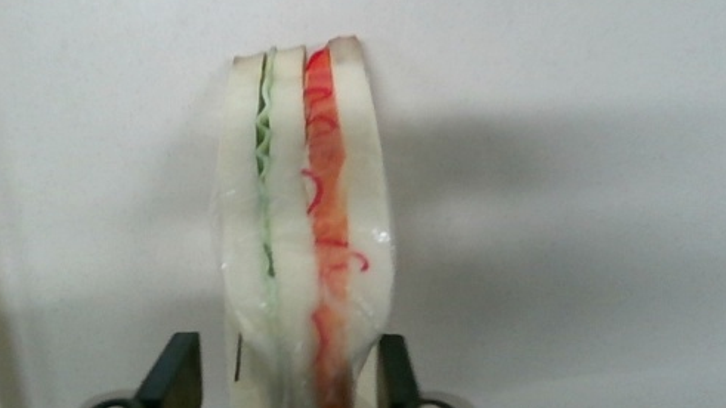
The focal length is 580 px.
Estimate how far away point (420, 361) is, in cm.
23.6
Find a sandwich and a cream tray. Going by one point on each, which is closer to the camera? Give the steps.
Sandwich: at (300, 257), depth ≈ 15.1 cm
Cream tray: at (626, 36), depth ≈ 20.9 cm
Comparison: 15.1 < 20.9
Closer to the camera: sandwich
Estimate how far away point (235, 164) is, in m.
0.167
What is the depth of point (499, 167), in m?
0.219
